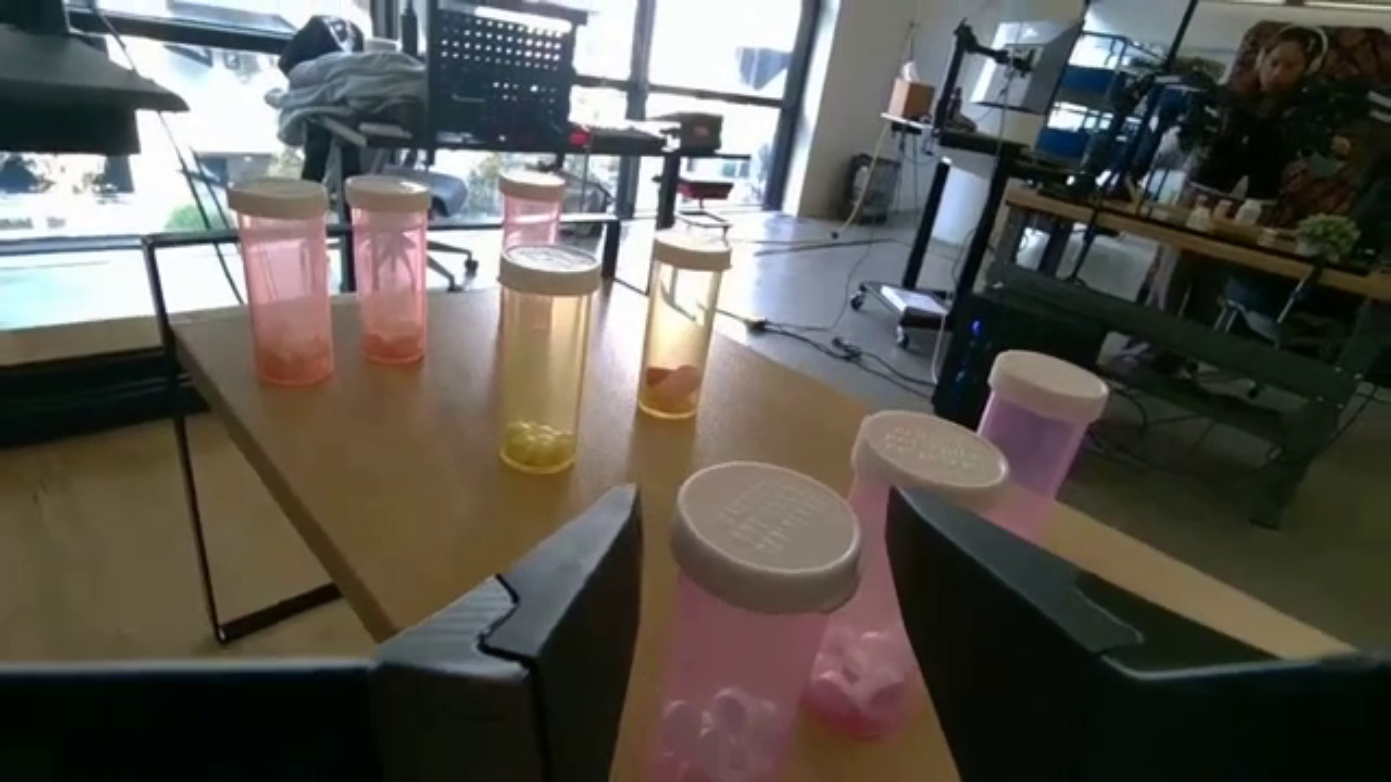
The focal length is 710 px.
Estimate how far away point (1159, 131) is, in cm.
264.6
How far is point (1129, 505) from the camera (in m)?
2.362
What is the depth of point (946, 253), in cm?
421.8
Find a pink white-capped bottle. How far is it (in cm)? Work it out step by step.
Location: (1050, 394)
Edge pixels: (984, 416), (1072, 462)
Size in the image = sqrt((1072 - 984)^2 + (462 - 416)^2) = 99 px
True size: about 2.3 cm
Distance from the camera = focal length * true size / size in the image = 710 * 2.3 / 99 = 16.5 cm
